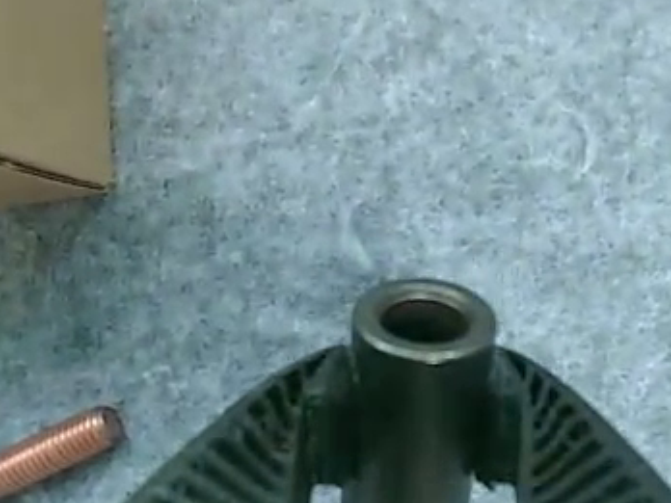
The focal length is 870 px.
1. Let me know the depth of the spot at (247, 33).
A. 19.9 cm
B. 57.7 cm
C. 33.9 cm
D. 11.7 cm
A
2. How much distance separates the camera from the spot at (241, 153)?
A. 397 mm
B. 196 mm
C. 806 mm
B
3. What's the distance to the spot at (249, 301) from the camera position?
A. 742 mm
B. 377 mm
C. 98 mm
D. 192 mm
D
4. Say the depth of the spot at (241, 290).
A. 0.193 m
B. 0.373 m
A
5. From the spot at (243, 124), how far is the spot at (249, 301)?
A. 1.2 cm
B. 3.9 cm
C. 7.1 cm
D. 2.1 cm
B
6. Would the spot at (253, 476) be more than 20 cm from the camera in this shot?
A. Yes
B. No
B
